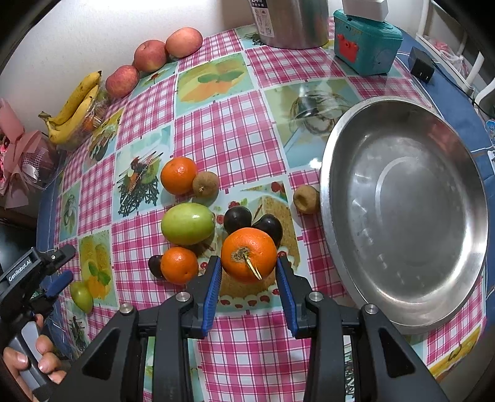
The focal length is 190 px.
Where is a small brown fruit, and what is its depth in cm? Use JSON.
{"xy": [306, 199], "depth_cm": 14.6}
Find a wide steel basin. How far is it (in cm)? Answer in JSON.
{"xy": [405, 216], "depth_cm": 13.9}
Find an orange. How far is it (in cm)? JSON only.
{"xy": [249, 259], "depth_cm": 10.4}
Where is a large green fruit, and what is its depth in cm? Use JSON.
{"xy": [187, 223], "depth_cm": 15.5}
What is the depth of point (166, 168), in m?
0.174
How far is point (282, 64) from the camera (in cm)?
20.6
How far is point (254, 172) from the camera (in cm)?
18.5
